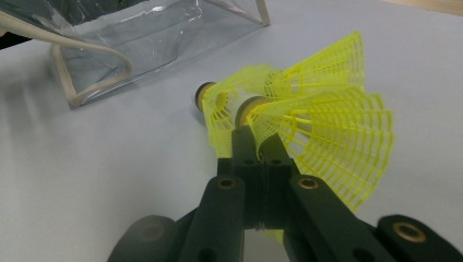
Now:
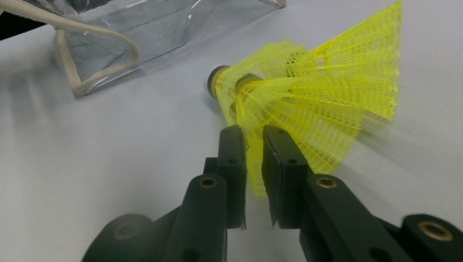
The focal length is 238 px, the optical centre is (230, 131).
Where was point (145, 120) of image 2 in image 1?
[137, 130]
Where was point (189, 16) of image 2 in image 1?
[181, 32]
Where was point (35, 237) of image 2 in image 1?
[32, 239]
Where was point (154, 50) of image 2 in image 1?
[146, 64]
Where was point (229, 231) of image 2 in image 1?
hidden
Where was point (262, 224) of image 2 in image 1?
hidden
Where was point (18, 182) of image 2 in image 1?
[14, 189]
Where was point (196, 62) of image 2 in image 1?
[185, 76]
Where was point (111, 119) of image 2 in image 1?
[105, 129]
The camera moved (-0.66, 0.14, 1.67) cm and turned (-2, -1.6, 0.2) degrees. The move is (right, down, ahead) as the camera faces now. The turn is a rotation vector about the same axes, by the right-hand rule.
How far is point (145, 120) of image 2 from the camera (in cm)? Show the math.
Same point in image 1: (137, 130)
Lens distortion: small
Corrected for the turn = (137, 130) rotated by (2, 1.6, -0.2) degrees = (144, 122)
Shift in y = 122 - 120 = 2 px, too small to triangulate
Estimated depth ≈ 18.5 cm
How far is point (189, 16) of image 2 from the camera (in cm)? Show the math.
Same point in image 1: (181, 32)
Lens distortion: small
Corrected for the turn = (181, 32) rotated by (2, 1.6, -0.2) degrees = (187, 23)
Shift in y = 23 - 16 = 7 px, too small to triangulate
Estimated depth ≈ 29.8 cm
